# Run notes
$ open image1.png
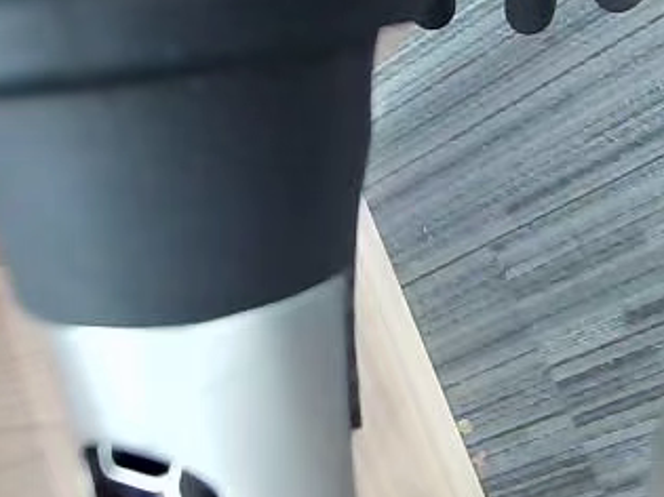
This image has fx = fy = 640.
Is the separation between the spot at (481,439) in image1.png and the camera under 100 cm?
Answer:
Yes.
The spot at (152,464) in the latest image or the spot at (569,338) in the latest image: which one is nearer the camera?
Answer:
The spot at (152,464) in the latest image.
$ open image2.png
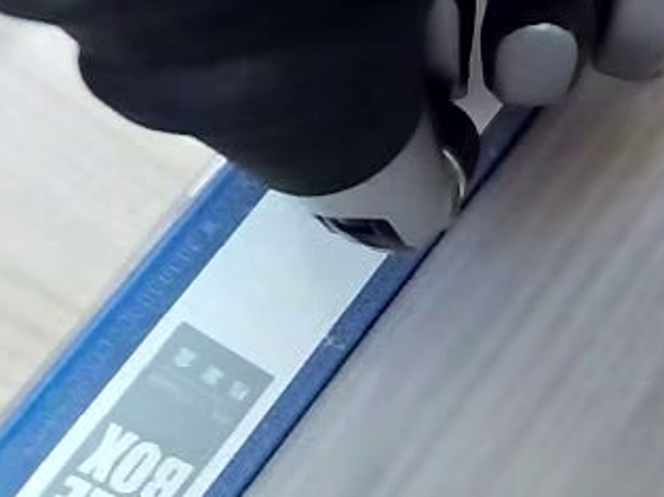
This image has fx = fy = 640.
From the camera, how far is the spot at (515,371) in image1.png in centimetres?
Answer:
63.5 cm.
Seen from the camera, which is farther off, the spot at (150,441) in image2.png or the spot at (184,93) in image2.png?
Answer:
The spot at (150,441) in image2.png.
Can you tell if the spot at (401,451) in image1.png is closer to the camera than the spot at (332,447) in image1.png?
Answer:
No.
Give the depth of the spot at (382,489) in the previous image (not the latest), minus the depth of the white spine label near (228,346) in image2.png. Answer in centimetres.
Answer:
52.7 cm.
